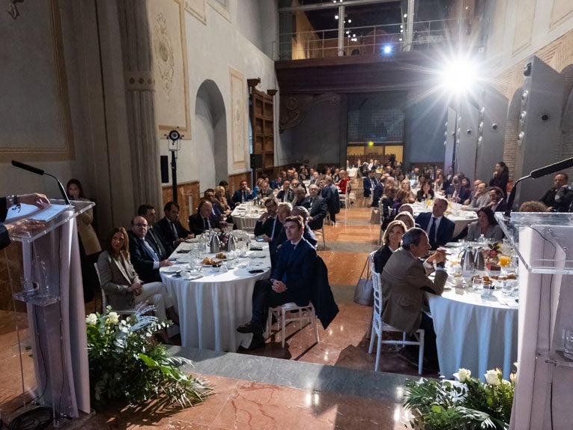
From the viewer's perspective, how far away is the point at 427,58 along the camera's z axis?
15.5m

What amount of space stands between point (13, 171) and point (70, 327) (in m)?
3.85

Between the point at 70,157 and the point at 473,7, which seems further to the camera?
the point at 473,7

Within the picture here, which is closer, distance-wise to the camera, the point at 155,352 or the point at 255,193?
the point at 155,352

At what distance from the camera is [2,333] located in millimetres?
3780

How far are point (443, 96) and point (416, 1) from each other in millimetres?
4449

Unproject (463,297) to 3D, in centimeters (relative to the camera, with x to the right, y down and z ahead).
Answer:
(141, 67, 341)

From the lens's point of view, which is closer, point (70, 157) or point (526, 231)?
point (526, 231)

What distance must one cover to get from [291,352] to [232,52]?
9.52 m

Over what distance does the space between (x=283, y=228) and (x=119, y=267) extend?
6.93ft

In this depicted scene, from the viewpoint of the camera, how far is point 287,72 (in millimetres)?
16448

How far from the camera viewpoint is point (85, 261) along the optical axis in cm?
557

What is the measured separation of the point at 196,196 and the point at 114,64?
378cm

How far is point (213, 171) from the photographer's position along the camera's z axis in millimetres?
10983

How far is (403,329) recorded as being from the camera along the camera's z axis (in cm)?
371

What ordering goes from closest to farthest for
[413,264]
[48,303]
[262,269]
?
1. [48,303]
2. [413,264]
3. [262,269]

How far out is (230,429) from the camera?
7.89 ft

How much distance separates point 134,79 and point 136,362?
505 cm

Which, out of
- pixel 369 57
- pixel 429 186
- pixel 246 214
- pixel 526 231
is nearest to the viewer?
pixel 526 231

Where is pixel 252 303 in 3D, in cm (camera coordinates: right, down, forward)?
(-36, 92, 427)

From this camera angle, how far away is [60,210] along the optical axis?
2100 millimetres

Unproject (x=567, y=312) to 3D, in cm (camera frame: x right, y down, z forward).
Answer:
(108, 38, 165)

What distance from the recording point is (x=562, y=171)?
8.07 metres
